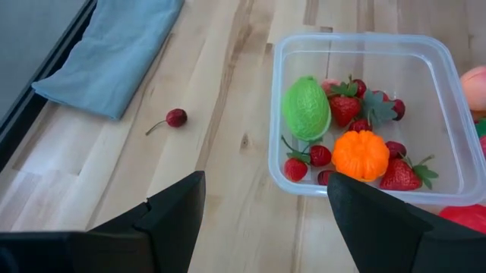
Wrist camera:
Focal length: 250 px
[request] From the camera's view, compared with the orange ball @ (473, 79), is the green fruit @ (306, 109) right or left?
[reply] left
[request] Does the green fruit @ (306, 109) measure narrower than 8 cm?
[reply] Yes
